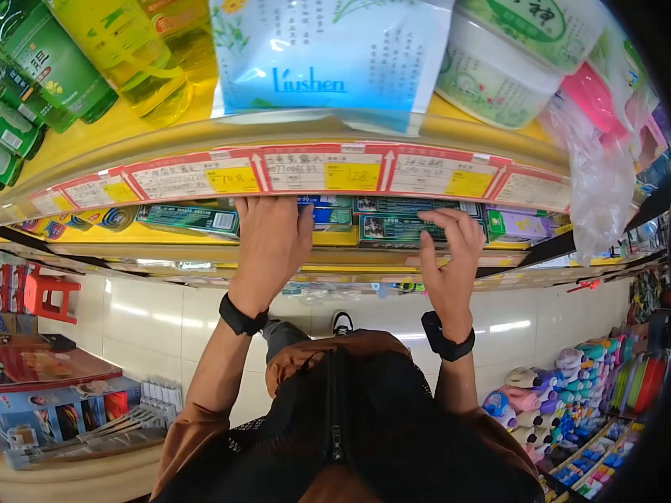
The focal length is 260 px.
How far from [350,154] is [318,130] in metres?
0.020

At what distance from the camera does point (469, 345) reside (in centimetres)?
31.8

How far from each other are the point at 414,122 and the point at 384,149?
2.2 centimetres

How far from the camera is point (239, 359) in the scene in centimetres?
28.6

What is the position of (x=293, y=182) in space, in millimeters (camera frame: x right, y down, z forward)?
(-23, -39, 142)

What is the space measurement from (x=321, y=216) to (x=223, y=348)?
0.719 ft

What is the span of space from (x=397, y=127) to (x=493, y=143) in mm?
56

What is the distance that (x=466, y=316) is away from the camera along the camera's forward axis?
312 mm

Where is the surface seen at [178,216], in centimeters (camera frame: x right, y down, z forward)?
(-23.3, -5.3, 33.3)

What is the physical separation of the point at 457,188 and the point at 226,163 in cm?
13.6

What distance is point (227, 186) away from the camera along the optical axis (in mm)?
141

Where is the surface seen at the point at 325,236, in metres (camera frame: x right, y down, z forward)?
(-0.015, -0.022, 0.389)

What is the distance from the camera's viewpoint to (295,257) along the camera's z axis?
284 mm

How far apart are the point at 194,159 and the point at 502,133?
0.566 feet

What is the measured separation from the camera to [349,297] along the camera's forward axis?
114.1 cm

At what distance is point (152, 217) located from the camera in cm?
33.6

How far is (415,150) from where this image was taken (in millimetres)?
121

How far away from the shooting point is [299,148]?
0.120m
